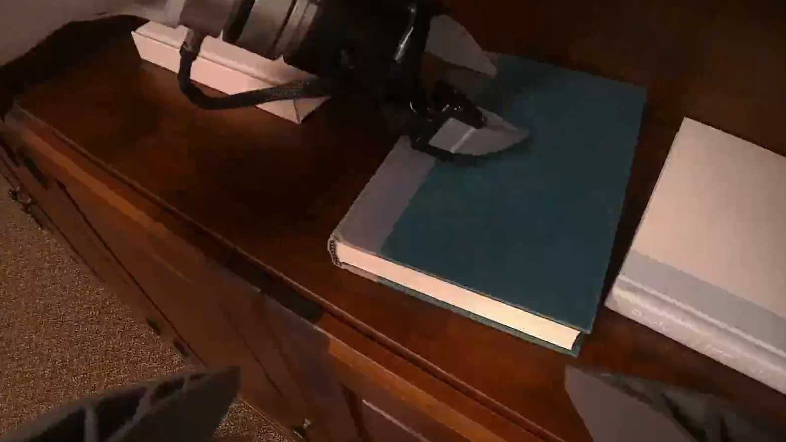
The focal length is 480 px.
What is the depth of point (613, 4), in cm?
34.9
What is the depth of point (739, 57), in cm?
31.9
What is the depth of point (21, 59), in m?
0.471
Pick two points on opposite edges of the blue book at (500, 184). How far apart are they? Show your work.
Real size: about 15.7 cm
Edges: (394, 148), (617, 224)
Size in pixels = sqrt((617 - 394)^2 + (224 - 148)^2) = 236 px
